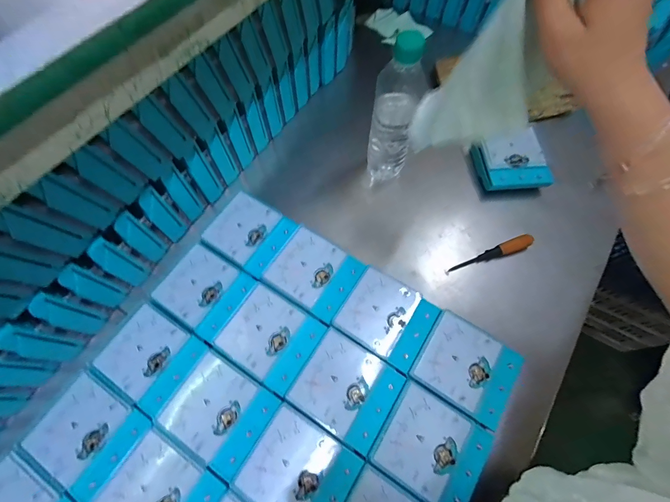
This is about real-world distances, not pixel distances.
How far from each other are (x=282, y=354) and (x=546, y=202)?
49.3 cm

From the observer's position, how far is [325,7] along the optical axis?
520 millimetres

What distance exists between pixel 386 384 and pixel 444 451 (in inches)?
3.64

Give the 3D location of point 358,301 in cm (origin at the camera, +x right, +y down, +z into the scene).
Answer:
(3.2, 6.8, 42.6)

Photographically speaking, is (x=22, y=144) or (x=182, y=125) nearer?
(x=22, y=144)

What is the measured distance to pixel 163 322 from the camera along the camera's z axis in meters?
0.414

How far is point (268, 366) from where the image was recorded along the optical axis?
15.46 inches

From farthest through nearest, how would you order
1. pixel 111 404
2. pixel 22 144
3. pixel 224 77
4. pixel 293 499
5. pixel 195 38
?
pixel 224 77
pixel 111 404
pixel 293 499
pixel 195 38
pixel 22 144

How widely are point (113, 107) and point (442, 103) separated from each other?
301 mm

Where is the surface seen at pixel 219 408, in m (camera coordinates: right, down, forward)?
(-0.136, 0.186, 0.376)

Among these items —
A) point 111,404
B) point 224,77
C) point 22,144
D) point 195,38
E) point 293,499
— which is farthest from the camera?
point 224,77

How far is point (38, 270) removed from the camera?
0.342 metres

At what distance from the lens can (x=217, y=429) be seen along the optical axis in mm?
368

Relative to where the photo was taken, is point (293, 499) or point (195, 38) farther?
point (293, 499)

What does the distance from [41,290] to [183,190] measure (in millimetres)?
201

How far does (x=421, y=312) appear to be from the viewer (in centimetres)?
42.3

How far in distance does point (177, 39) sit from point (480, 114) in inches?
10.94

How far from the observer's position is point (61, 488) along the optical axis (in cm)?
34.8

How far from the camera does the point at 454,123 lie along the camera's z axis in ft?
1.077

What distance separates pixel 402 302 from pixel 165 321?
31.1 centimetres

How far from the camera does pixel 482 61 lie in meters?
0.275

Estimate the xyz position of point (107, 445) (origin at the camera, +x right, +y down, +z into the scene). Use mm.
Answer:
(-261, 223, 366)

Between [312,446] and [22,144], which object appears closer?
[22,144]
